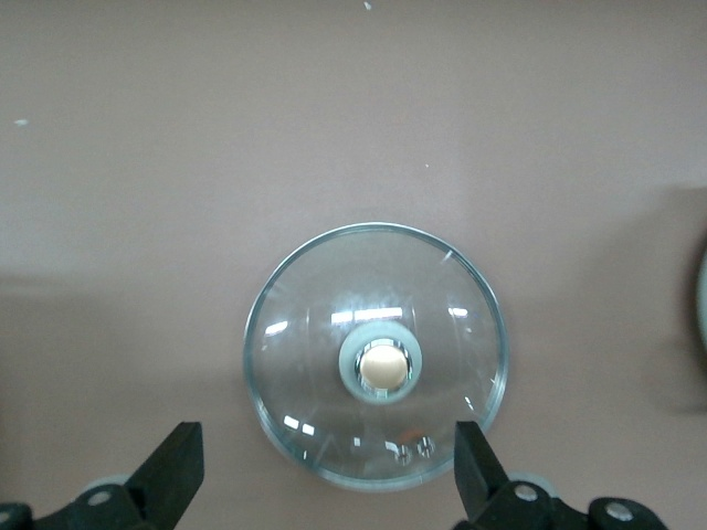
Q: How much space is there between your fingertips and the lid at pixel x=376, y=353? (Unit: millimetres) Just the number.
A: 176
